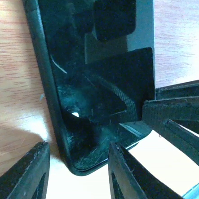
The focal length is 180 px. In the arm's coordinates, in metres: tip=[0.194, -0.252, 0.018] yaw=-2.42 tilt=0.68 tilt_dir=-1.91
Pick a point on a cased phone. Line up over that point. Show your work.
Cased phone: pixel (88, 118)
Where the gripper would land: (73, 148)
Gap right in the image ≈ 0.009 m
Gap up in the image ≈ 0.016 m
Image right, in the arm's axes = (cos(yaw), sin(yaw)) = (cos(-2.42), sin(-2.42)) = (-0.751, -0.661)
Image up, in the arm's axes = (-sin(yaw), cos(yaw)) = (0.661, -0.751)
Move = gap right × image right + gap up × image up = 0.009 × (-0.751, -0.661) + 0.016 × (0.661, -0.751) = (0.004, -0.018) m
New position = tip + move = (0.194, -0.252) + (0.004, -0.018) = (0.198, -0.270) m
Distance to move = √(0.004² + (-0.018)²) = 0.018 m
Already lined up (within 0.02 m)? 0.018 < 0.02, so yes
